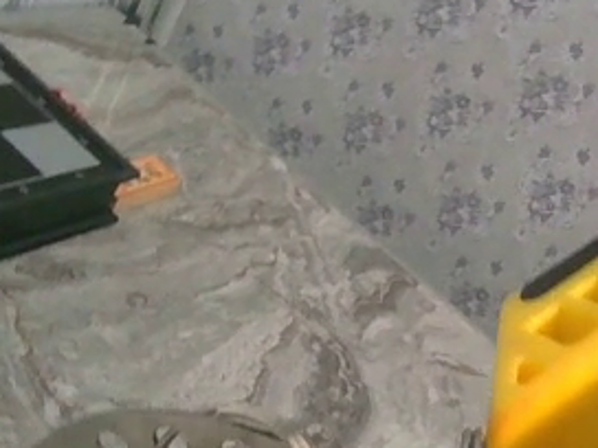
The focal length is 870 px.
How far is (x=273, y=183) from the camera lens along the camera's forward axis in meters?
0.715

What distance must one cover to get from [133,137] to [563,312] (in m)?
0.559

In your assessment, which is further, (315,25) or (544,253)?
(315,25)

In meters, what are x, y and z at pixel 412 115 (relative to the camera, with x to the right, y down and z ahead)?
(0.102, -0.097, 0.767)

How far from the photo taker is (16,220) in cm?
51.3

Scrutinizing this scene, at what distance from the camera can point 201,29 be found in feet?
2.847

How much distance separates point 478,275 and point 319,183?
17.8 centimetres

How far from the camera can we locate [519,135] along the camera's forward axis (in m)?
0.714

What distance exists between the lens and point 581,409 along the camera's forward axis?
0.433 ft

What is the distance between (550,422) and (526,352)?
0.53 inches

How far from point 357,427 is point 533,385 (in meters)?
0.427

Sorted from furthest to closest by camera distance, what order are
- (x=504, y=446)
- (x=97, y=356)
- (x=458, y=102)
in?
(x=458, y=102) → (x=97, y=356) → (x=504, y=446)

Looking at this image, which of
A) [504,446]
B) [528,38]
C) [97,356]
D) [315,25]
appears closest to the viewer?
[504,446]

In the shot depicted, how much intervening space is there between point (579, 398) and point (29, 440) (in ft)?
1.184

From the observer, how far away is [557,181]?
27.78 inches

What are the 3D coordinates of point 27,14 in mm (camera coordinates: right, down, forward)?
(-216, -170, 755)

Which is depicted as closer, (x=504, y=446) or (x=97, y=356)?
(x=504, y=446)

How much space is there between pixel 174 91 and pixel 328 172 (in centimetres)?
16.2

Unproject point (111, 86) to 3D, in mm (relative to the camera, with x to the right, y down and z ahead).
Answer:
(-144, -107, 715)

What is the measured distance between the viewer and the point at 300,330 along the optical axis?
59.0 cm

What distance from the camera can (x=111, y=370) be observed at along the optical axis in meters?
0.495

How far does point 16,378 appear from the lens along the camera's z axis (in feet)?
1.520
